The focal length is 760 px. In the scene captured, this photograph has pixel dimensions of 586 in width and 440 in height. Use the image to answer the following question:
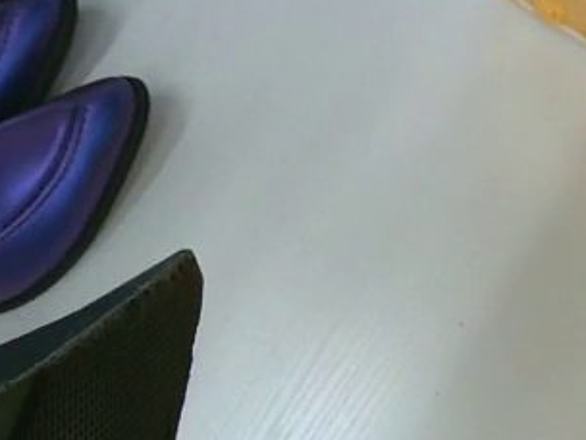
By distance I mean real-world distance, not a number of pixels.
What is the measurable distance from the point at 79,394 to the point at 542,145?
0.382 meters

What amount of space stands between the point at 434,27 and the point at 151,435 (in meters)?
0.403

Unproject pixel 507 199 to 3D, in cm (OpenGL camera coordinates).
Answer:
(12.7, 1.2, -43.4)

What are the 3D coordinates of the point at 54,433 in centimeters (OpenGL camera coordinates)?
(-2.8, -2.5, -9.8)

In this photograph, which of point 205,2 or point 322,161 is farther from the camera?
point 205,2

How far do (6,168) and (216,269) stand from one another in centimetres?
13.7

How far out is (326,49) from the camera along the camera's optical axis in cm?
50.0

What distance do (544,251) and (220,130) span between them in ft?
0.732

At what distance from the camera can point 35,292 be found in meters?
0.504

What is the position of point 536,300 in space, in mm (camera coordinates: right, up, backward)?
(137, -45, -413)

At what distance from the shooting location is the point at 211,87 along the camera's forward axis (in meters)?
0.518

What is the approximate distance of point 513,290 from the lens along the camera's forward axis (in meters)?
0.418

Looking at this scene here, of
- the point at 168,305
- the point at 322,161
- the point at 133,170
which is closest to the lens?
the point at 168,305

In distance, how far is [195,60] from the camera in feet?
1.732

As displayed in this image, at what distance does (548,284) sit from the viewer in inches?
16.25

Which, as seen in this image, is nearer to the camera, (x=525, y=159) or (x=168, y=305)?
(x=168, y=305)

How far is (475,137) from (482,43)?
66 millimetres

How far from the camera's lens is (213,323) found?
46.8 cm

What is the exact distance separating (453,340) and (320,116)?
16.6 centimetres

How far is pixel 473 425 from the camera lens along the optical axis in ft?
1.328

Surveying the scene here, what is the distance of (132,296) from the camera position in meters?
0.126

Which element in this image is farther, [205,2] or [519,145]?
[205,2]

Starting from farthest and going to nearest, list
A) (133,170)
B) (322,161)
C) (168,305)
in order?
(133,170), (322,161), (168,305)
